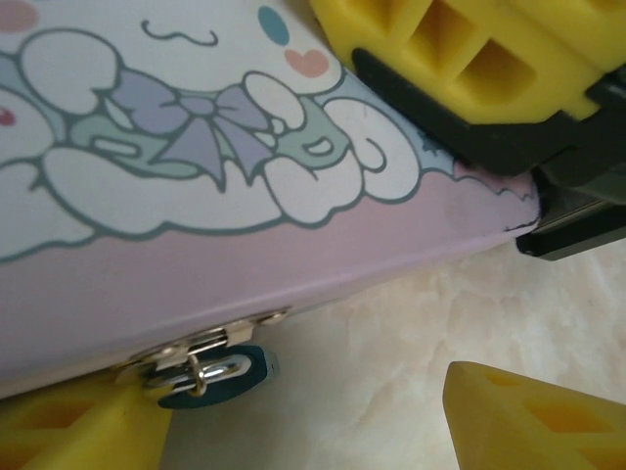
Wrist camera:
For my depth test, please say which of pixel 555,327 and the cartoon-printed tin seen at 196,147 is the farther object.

pixel 555,327

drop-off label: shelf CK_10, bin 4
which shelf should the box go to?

it should go to shelf CK_10.

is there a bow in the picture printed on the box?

yes, there's a purple one.

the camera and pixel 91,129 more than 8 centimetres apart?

No.

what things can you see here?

there's a pastel box with a cartoon print, a small padlock on its latch, yellow and black gripper parts, and a pale marbled surface.

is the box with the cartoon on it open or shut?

the box is shut.

